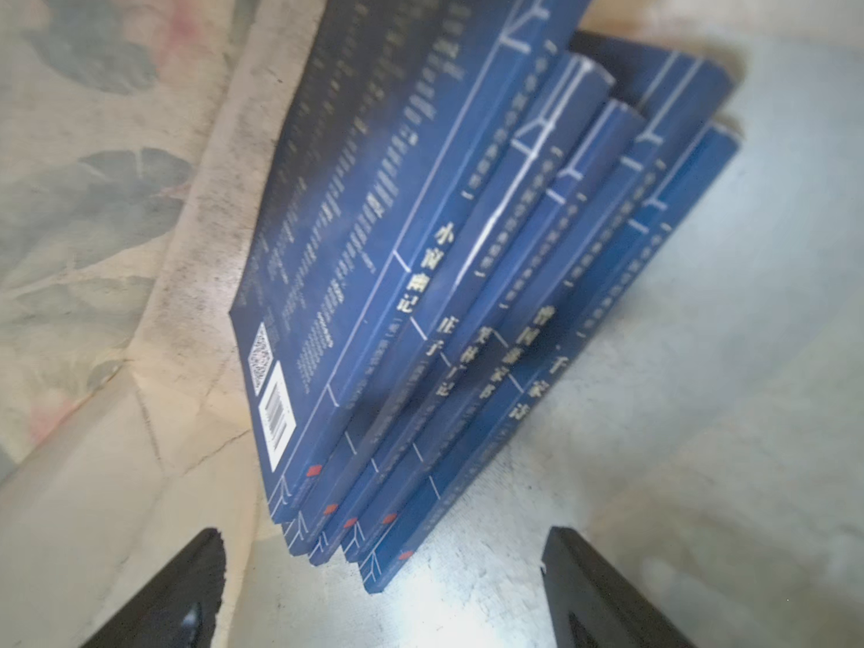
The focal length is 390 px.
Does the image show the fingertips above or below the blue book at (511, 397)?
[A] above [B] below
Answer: [B]
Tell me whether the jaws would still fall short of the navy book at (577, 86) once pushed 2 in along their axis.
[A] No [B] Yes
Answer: [A]
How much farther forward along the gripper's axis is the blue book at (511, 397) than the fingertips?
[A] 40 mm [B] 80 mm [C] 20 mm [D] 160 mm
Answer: [A]
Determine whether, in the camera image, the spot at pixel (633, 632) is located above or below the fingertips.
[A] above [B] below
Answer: [B]
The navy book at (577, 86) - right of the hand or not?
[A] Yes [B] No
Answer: [A]
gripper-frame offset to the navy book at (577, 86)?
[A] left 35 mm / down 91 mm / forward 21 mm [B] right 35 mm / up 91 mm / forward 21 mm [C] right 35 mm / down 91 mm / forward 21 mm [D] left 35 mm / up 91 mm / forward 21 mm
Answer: [B]
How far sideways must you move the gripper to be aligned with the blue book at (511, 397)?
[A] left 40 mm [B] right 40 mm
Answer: [B]
